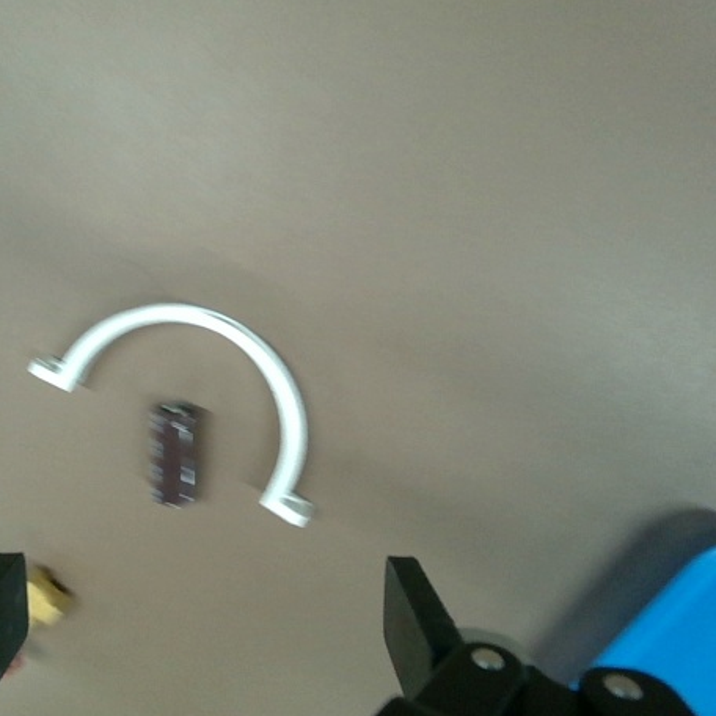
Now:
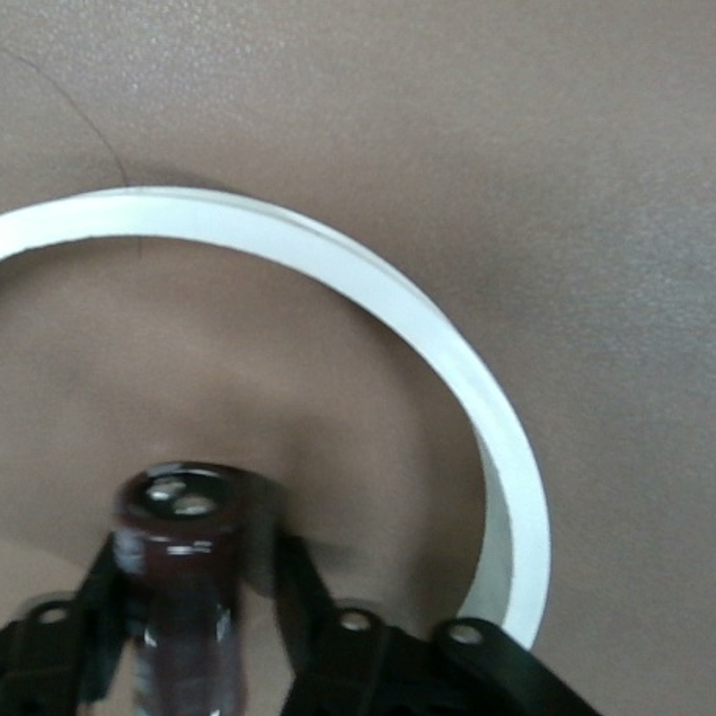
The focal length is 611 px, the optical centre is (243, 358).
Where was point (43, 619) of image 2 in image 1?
on the gripper
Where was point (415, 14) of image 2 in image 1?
[254, 258]
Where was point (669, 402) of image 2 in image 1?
[347, 380]
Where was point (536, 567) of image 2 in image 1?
[293, 428]
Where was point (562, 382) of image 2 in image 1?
[311, 372]
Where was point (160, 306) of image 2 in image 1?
[176, 344]
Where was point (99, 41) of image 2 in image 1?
[161, 261]
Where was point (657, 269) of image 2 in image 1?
[335, 334]
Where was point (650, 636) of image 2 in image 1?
[358, 476]
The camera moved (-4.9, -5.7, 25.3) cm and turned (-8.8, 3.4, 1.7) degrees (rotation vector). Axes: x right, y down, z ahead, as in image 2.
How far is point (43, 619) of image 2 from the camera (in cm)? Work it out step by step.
Match in image 1: it moves with the camera, so can't triangulate
Depth ≈ 11.6 cm
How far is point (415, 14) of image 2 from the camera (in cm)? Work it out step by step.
Match in image 1: (254, 258)
Lens distortion: small
Corrected for the turn = (254, 258) rotated by (8.8, -3.4, -1.7) degrees = (213, 158)
Parallax in x = 213 - 415 = -202 px
Pixels from centre = 213 - 243 = -30 px
Depth = (focal length · move right - pixels from centre · move ahead) / parallax = (611 · (-4.9) - (-30) · 25.3) / (-202) = (-2993.9 - (-759)) / (-202) = -2234.9 / (-202) = 11.1 cm
